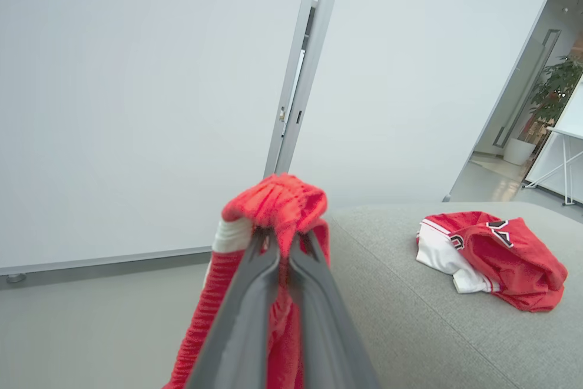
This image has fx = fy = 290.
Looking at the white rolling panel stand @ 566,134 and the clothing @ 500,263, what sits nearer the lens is the clothing.
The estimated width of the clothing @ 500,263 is 11.1 cm.
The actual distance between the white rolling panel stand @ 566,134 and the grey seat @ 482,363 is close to 425.6 cm.
